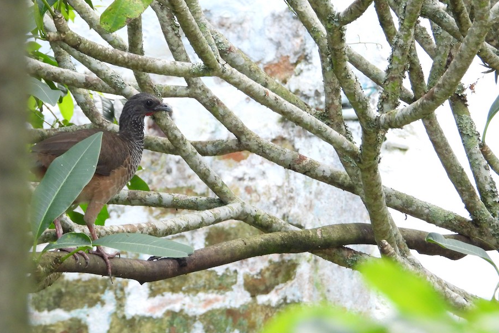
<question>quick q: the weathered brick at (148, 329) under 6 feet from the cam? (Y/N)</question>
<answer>N.</answer>
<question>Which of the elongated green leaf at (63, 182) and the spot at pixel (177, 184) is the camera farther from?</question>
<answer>The spot at pixel (177, 184).</answer>
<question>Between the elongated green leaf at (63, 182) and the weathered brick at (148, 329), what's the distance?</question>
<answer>3.5 feet.</answer>
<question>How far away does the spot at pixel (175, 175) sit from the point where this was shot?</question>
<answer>8.6 feet.</answer>
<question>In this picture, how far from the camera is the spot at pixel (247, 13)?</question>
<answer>8.8 feet.</answer>
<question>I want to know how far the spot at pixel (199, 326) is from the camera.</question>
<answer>8.4 feet.</answer>
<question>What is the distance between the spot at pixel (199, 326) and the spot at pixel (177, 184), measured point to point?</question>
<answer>1.2 feet.</answer>
